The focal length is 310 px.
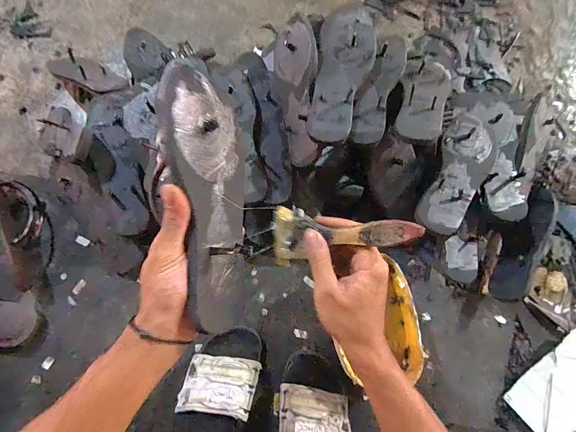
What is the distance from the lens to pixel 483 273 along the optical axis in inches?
22.95

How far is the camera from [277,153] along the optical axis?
0.518 meters

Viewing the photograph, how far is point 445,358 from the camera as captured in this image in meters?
0.534

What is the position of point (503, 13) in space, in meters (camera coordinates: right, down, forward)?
(0.550, -0.517, 0.782)

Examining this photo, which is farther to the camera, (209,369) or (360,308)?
(209,369)

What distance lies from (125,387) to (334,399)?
1.086 ft

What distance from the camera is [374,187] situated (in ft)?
1.668

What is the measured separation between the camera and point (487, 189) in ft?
1.646

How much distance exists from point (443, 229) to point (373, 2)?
62.3 cm

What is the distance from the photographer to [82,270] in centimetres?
54.5

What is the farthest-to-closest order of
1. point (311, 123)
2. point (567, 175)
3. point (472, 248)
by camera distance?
point (567, 175), point (472, 248), point (311, 123)

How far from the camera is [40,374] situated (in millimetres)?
487

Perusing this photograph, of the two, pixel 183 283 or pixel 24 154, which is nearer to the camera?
pixel 183 283

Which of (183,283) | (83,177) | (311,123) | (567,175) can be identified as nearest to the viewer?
(183,283)

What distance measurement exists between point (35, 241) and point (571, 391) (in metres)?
0.963

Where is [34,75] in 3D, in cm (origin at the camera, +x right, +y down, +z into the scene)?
(-54.7, -30.4, 66.1)

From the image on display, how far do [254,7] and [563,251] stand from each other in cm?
86.9

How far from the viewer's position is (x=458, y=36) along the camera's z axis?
759 mm

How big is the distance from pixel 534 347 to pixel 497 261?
15.9 centimetres

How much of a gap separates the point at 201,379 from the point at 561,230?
0.734 m

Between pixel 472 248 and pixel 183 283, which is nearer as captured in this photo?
pixel 183 283

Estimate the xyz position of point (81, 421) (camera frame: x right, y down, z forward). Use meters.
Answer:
(-0.166, 0.165, 0.246)

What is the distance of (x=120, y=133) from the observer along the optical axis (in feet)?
1.722
